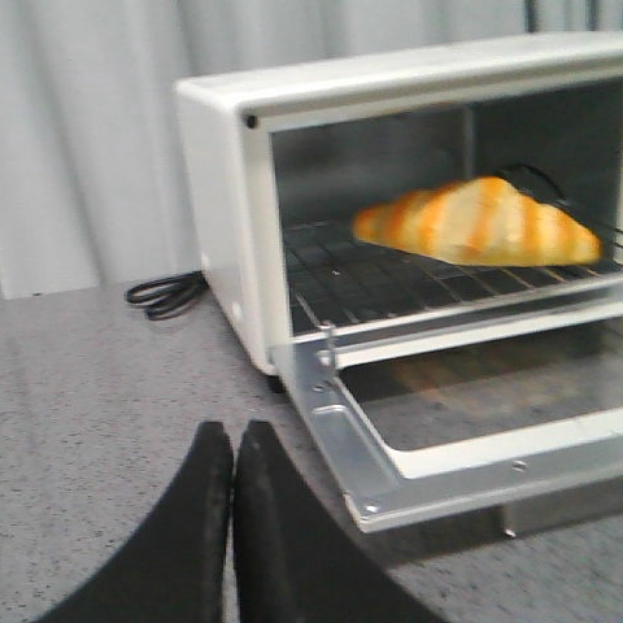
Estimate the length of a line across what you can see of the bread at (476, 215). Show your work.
True size ≈ 5.8 cm
Endpoints: (476, 178), (476, 265)
Size in pixels = 265 - 178 = 87 px
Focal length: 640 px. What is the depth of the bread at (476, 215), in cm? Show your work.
Depth = focal length × true size / size in pixels = 640 × 5.8 / 87 = 42.7 cm
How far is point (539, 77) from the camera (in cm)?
39.3
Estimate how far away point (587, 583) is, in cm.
27.9
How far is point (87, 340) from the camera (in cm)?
56.0
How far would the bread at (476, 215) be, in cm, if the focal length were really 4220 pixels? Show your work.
Depth = focal length × true size / size in pixels = 4220 × 5.8 / 87 = 281.3 cm
